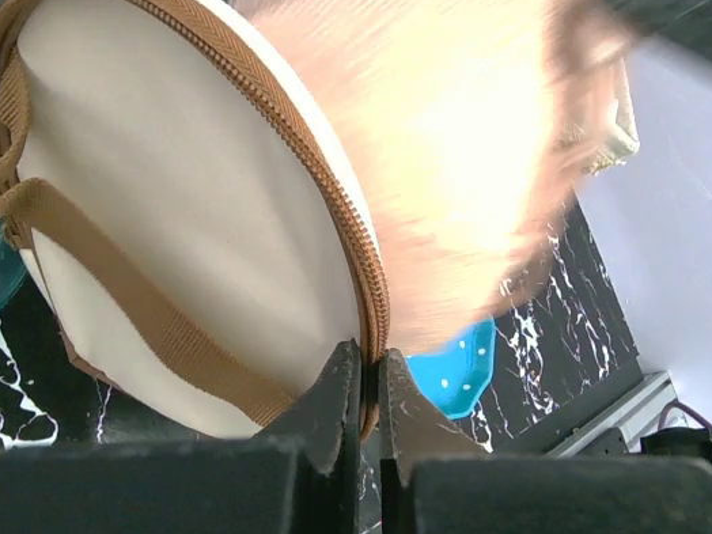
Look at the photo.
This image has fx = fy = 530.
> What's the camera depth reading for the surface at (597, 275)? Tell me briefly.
Its depth is about 73.0 centimeters.
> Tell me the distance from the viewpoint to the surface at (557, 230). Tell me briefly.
Somewhere near 70.3 centimeters.
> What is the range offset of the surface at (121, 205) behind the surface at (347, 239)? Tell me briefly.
Around 4.1 centimeters deeper.
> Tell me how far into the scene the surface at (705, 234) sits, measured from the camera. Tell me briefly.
69.2 centimeters from the camera.
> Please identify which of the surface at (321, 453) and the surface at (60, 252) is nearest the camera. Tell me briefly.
Should be the surface at (321, 453).
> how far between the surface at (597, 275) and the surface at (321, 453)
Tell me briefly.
About 74.2 centimeters, straight-line.
